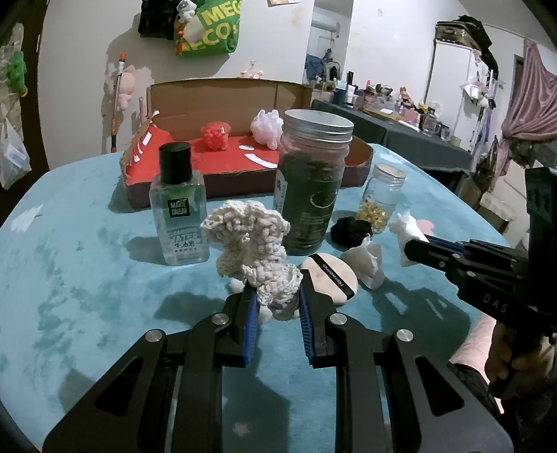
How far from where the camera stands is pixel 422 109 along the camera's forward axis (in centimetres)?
135.3

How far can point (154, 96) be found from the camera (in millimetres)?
341

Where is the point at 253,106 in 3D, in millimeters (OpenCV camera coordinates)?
(-56, -270, 442)

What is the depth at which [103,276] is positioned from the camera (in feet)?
0.502

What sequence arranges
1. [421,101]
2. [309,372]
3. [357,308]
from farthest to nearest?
1. [421,101]
2. [357,308]
3. [309,372]

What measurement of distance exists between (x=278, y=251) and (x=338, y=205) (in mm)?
219

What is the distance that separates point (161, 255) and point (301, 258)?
5.41 inches

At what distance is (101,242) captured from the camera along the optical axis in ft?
0.599

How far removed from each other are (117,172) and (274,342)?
14.73 inches

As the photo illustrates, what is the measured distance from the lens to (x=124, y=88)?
741 millimetres

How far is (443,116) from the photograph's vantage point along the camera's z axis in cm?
136.8

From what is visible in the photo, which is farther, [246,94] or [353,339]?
[246,94]

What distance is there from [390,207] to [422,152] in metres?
1.027

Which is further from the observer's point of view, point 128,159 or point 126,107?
point 126,107

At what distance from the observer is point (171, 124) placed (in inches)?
15.59

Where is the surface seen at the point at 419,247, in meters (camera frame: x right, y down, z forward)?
(0.118, 0.018, 0.156)

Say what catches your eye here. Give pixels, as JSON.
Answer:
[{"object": "teal table", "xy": [66, 278]}, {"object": "clear bottle", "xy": [179, 214]}]

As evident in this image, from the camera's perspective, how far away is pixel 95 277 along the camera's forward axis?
15.0 cm
